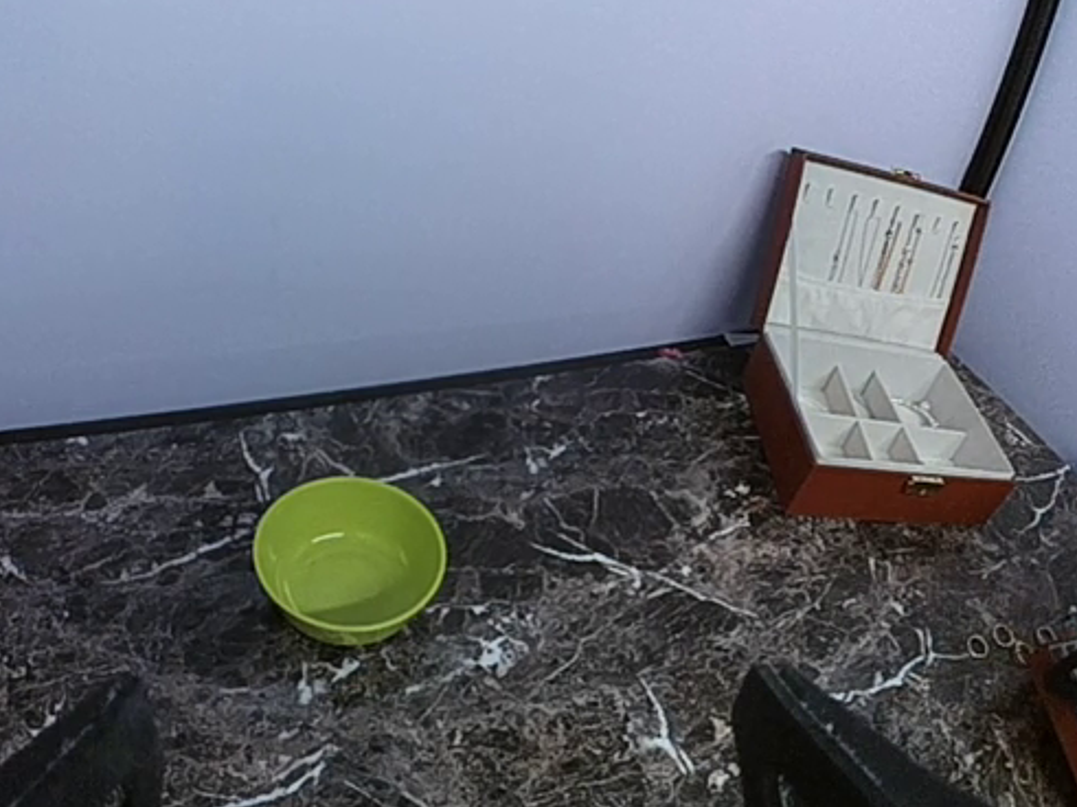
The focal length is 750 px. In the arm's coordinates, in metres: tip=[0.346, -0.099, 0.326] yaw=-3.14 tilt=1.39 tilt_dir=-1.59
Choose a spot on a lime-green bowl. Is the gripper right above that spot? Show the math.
Lime-green bowl: pixel (347, 551)
Going straight down, the gripper lands: below the image
Error right in the image ≈ -0.024 m
Error up in the image ≈ 0.255 m
Image right, in the arm's axes = (cos(yaw), sin(yaw)) = (cos(-3.14), sin(-3.14)) = (-1.000, -0.002)
Image up, in the arm's axes = (-sin(yaw), cos(yaw)) = (0.002, -1.000)
Move = error right * image right + error up * image up = -0.024 * (-1.000, -0.002) + 0.255 * (0.002, -1.000) = (0.025, -0.255) m
Goal = tip + move = (0.346, -0.099) + (0.025, -0.255) = (0.371, -0.354) m
Distance to move = sqrt(0.025^2 + (-0.255)^2) = 0.256 m
Lined up (within 0.02 m)? 0.256 >= 0.02, so no
